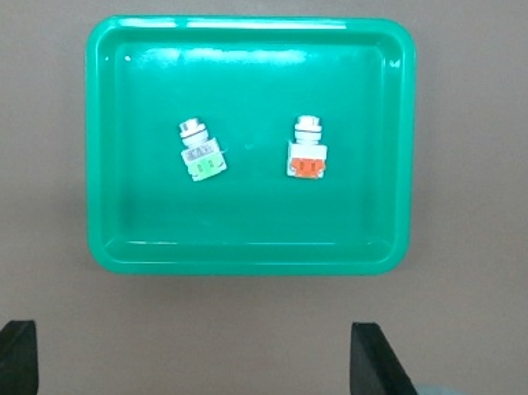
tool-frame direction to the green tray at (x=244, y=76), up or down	up
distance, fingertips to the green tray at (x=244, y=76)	41.4 cm
